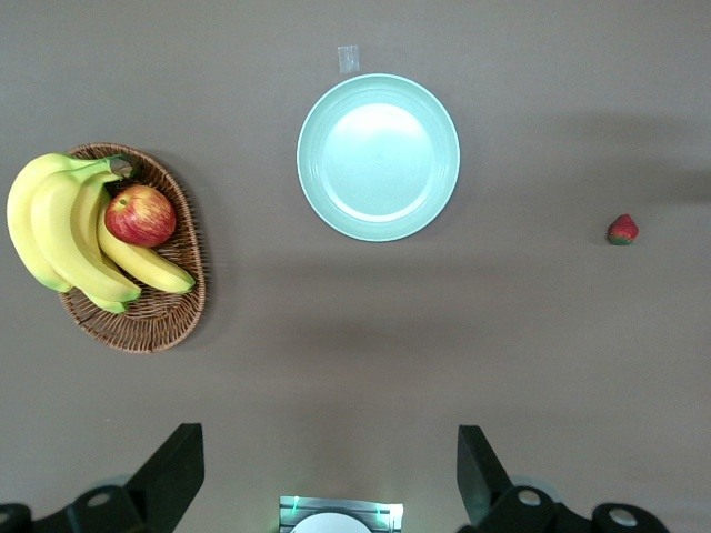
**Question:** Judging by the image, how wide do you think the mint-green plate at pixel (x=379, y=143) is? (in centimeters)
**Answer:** 19.6 centimeters

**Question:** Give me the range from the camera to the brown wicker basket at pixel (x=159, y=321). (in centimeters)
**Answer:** 60.1 centimeters

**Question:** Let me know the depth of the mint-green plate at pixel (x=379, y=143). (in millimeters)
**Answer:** 533 millimeters

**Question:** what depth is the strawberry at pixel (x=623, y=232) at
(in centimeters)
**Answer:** 52.6 centimeters

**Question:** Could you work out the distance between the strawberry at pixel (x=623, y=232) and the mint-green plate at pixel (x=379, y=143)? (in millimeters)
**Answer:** 321 millimeters

